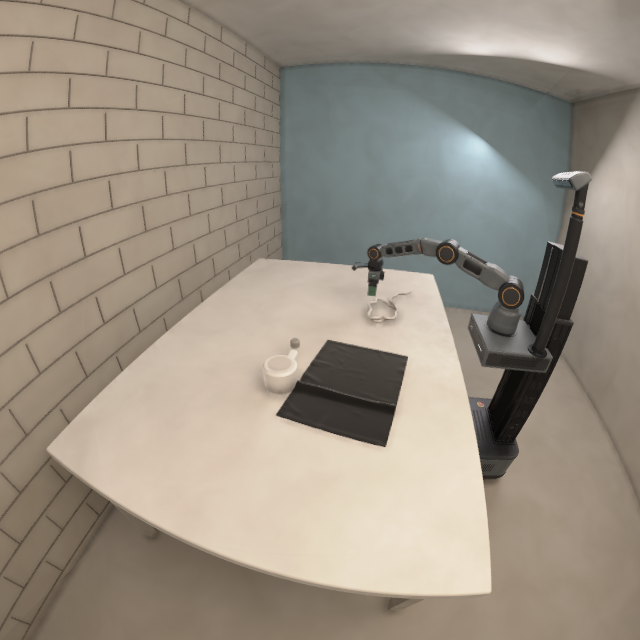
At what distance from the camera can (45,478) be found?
73.4 centimetres

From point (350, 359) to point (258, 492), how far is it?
614mm

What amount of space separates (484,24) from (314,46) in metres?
1.435

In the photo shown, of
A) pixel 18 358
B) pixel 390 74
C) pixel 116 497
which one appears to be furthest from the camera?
pixel 390 74

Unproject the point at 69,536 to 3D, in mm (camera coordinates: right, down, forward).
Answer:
(-1173, 1014, 773)

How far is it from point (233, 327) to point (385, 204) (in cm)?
223.0

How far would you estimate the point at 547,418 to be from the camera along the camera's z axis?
165.9 centimetres

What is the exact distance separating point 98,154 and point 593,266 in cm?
354.6

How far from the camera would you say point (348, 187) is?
112.53 inches

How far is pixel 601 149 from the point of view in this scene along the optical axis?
1490 millimetres

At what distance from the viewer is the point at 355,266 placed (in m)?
1.406

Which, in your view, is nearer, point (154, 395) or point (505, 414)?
point (154, 395)

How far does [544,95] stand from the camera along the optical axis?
1.806 metres

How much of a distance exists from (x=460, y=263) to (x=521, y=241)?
7.597ft

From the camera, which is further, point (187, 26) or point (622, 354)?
point (622, 354)

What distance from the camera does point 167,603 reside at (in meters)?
0.738

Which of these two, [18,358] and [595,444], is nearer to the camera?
[18,358]

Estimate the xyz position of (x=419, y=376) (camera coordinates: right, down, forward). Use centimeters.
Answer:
(36.1, 20.5, 102.9)

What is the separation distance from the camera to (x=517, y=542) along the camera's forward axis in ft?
3.140

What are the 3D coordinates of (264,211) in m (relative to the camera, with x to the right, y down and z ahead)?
(-0.534, -1.045, 2.714)

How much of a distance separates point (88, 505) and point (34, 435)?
497 millimetres

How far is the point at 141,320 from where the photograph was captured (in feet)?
4.488

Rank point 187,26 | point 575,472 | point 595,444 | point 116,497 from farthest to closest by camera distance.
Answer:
point 595,444
point 575,472
point 187,26
point 116,497
